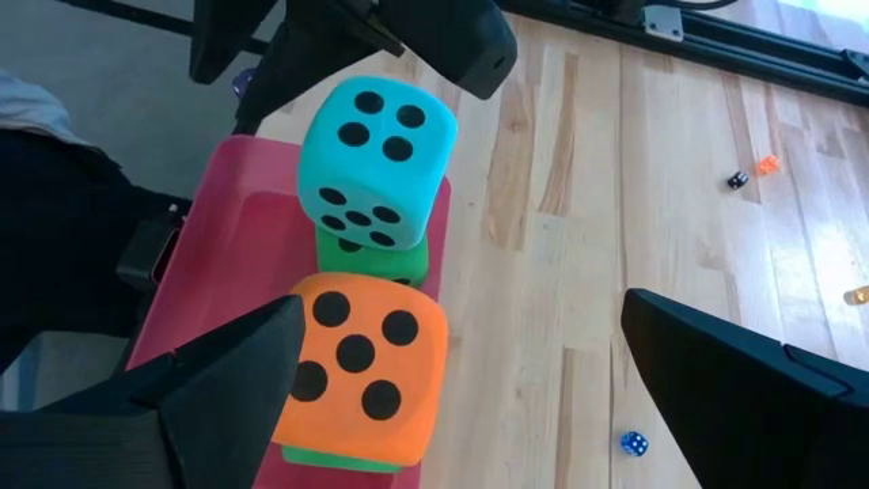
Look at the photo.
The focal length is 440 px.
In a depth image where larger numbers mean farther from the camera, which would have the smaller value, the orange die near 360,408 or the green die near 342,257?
The orange die.
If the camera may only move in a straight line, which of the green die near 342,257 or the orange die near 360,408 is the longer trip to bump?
The green die.
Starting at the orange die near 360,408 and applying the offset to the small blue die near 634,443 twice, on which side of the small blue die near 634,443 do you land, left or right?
Right.
